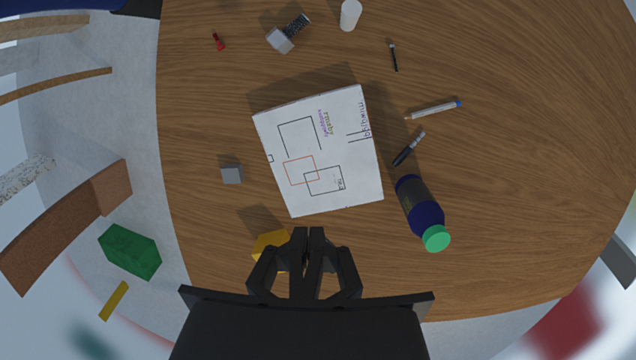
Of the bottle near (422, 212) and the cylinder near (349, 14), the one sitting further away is the bottle.
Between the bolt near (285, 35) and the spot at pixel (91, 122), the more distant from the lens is the spot at pixel (91, 122).
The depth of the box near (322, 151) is 287 mm.
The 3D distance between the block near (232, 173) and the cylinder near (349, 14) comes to 260 mm.
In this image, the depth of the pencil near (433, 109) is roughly 268 mm.
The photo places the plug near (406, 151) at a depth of 295 mm.
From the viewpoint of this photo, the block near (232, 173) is 322 mm away.
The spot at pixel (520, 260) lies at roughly 399 mm from the camera.
